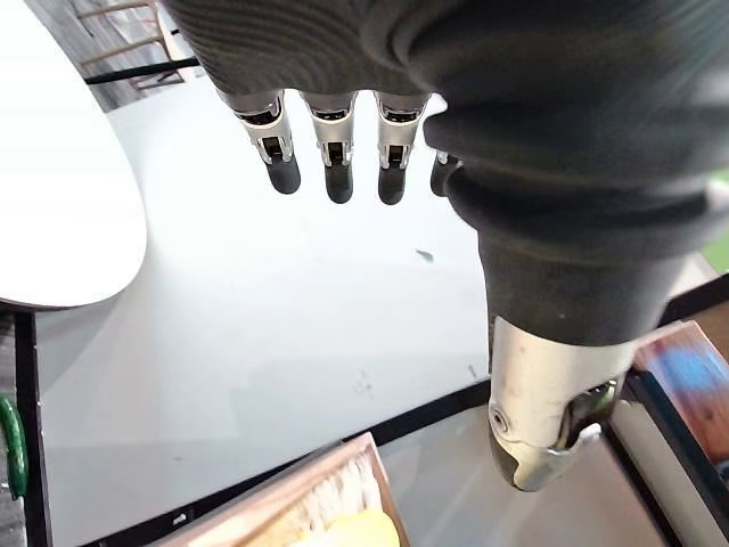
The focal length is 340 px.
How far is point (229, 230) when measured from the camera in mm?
706

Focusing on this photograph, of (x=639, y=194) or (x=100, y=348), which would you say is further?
(x=100, y=348)

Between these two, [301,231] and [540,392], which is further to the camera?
[301,231]

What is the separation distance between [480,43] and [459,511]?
0.515m

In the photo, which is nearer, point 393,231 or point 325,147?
point 325,147

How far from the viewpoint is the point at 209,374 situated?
573 mm

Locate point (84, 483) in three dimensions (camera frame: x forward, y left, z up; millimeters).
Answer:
(519, 443, -306)

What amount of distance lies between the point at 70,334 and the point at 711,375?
89.7 centimetres

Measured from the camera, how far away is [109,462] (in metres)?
0.528

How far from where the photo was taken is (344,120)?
5.01 inches

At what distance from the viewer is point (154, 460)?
1.713ft

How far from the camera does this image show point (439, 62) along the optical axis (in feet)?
0.179

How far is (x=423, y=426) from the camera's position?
0.497m

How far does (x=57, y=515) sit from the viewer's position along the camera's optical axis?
503 mm

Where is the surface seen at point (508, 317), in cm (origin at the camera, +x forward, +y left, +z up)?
(9.1, -3.6, -0.9)

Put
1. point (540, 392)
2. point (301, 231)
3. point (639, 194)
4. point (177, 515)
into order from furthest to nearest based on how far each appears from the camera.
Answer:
point (301, 231), point (177, 515), point (540, 392), point (639, 194)

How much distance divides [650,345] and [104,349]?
0.780m

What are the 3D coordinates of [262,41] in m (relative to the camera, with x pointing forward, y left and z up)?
(0.068, 0.022, 0.048)

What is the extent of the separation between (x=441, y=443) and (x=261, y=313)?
368 mm

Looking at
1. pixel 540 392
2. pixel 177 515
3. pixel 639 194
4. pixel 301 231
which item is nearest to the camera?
pixel 639 194

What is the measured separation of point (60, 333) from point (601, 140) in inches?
33.47

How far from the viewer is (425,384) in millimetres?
532

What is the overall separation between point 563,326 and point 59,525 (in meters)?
0.746
